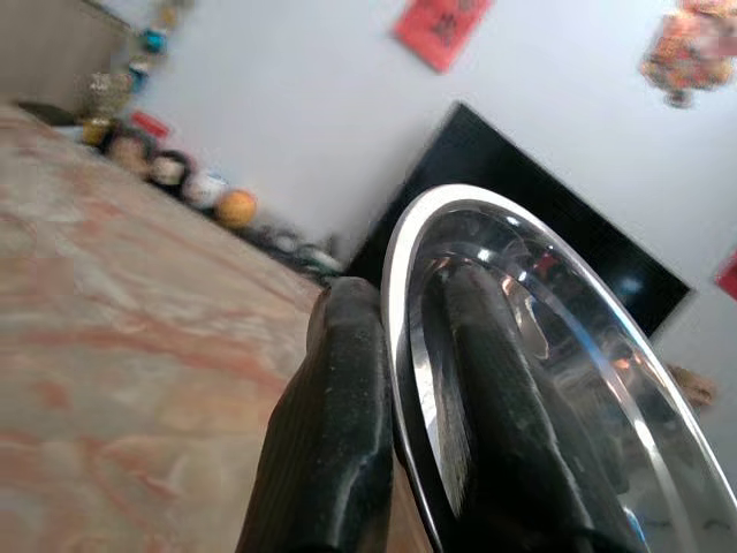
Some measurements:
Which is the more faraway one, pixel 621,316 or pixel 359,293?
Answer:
Pixel 621,316.
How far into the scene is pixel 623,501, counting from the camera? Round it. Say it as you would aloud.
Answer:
Six inches.
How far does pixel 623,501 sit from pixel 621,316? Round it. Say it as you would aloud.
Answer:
Three inches.
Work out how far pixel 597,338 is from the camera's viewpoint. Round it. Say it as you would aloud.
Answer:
Seven inches.
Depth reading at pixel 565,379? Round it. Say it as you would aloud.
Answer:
Seven inches.
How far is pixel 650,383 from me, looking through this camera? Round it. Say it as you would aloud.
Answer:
Seven inches.
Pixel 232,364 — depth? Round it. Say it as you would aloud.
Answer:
Eighteen inches.
